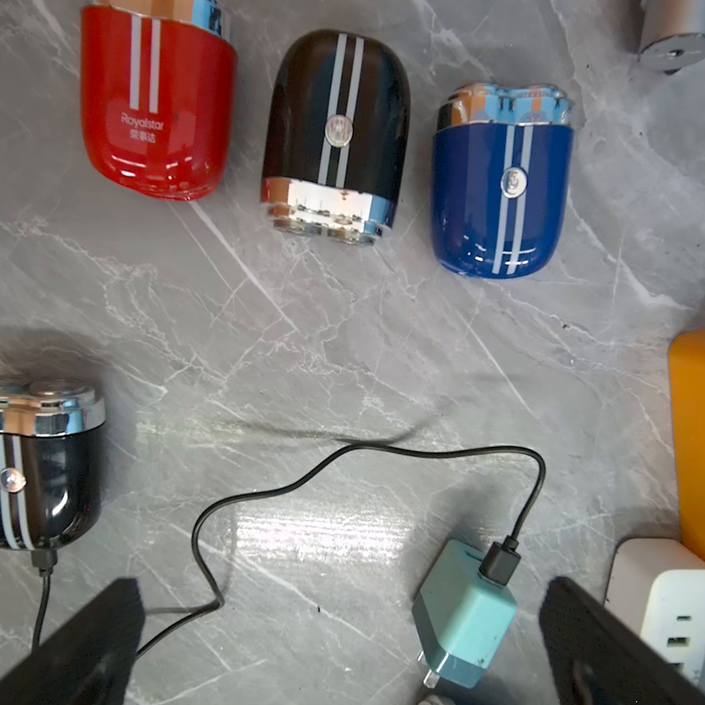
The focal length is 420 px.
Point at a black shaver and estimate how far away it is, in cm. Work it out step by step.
Pixel: (27, 470)
Opposite edges: (21, 549), (32, 380)
Span in the image = sqrt((32 - 21)^2 + (549 - 380)^2) = 169 px
Actual span: about 6.9 cm
Depth = focal length * actual span / span in the image = 420 * 6.9 / 169 = 17.1 cm
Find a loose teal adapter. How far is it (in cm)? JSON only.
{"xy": [465, 611], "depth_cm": 18.8}
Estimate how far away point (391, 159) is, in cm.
16.2
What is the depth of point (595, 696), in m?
0.083
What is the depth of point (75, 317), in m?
0.194
